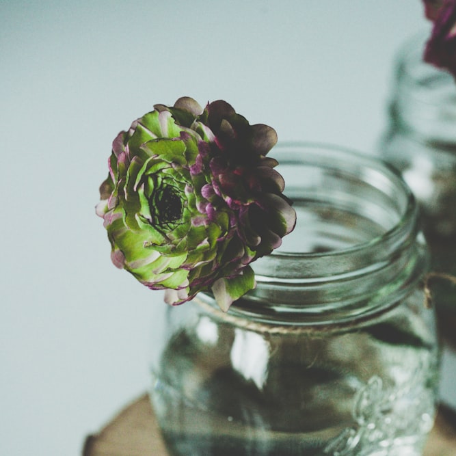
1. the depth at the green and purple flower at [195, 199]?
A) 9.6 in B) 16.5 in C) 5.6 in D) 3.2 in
B
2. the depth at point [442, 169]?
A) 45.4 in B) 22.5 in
B
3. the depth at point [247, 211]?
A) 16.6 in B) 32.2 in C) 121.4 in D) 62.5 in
A
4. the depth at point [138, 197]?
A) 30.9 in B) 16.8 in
B
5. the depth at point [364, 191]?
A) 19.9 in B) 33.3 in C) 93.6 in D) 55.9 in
A
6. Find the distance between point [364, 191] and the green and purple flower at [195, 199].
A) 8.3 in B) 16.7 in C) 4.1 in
C
